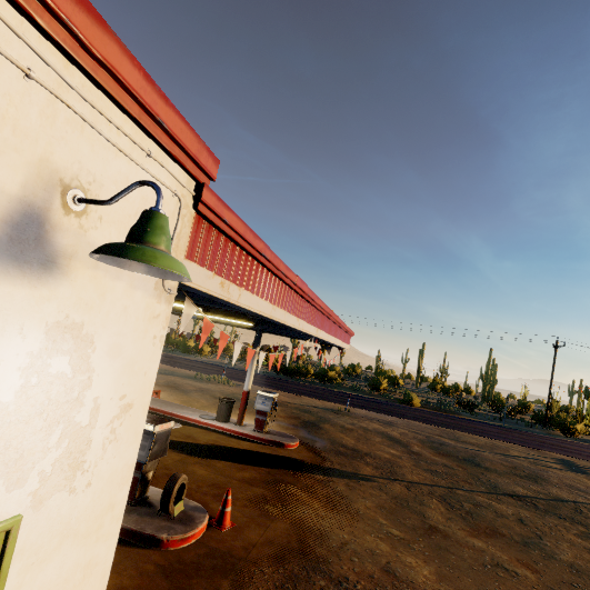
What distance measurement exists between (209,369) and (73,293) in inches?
1131

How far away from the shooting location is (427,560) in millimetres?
6782

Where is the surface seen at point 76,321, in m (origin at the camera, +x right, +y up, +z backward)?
(-1.22, -0.16, -2.00)

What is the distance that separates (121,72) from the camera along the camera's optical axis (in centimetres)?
199

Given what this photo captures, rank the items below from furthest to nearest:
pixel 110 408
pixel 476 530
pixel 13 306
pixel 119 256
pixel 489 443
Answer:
1. pixel 489 443
2. pixel 476 530
3. pixel 110 408
4. pixel 13 306
5. pixel 119 256

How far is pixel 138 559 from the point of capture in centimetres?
525

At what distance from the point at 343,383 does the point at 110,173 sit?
37.9m

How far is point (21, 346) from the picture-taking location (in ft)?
5.67

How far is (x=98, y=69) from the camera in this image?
188cm

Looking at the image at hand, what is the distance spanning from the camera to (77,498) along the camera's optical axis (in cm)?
216

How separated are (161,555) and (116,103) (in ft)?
20.8

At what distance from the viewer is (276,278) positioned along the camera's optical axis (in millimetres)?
5114

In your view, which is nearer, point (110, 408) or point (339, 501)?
point (110, 408)

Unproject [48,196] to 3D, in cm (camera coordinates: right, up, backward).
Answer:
(-119, 47, -177)

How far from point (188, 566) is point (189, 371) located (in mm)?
21572

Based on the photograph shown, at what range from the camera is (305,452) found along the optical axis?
1247cm

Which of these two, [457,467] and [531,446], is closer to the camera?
[457,467]

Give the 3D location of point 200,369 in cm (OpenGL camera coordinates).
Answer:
(-749, -601, -2806)

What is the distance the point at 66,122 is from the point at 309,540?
771 cm

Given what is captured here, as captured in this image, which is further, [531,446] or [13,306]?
[531,446]

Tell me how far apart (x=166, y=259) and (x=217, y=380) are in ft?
77.9

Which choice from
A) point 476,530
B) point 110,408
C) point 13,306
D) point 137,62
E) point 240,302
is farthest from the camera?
point 476,530

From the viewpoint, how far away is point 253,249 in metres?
4.03
